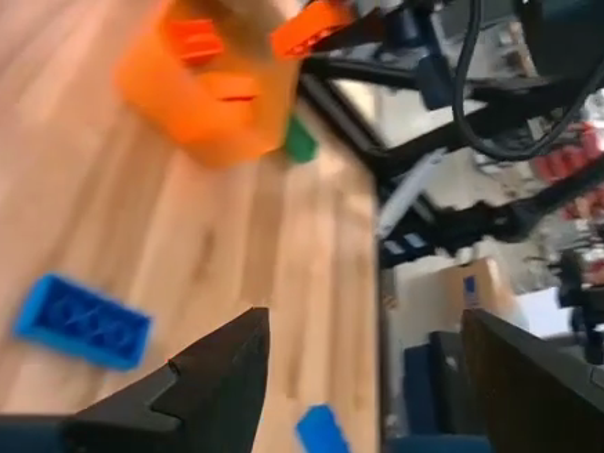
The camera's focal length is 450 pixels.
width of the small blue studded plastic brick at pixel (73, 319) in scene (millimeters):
35
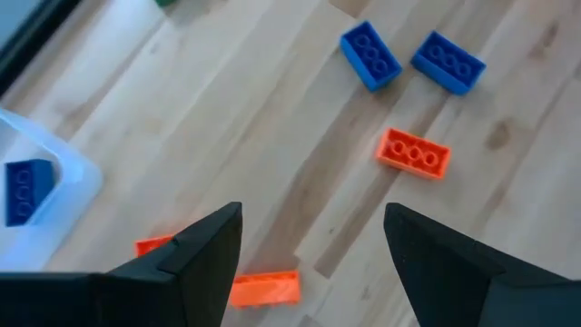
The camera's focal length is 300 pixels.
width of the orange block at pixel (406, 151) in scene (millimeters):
34
